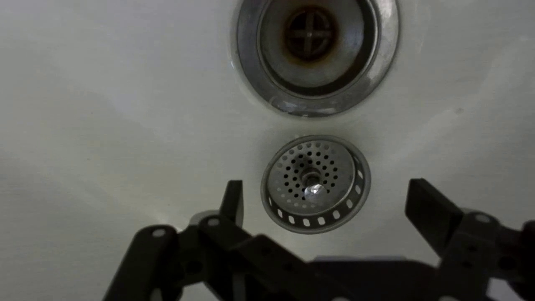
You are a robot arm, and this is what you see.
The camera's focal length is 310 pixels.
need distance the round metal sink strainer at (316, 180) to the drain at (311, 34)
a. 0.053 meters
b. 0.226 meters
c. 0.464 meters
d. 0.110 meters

d

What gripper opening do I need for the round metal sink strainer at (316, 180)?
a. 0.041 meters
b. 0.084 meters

b

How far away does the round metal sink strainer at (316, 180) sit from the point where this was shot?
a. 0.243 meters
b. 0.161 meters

a

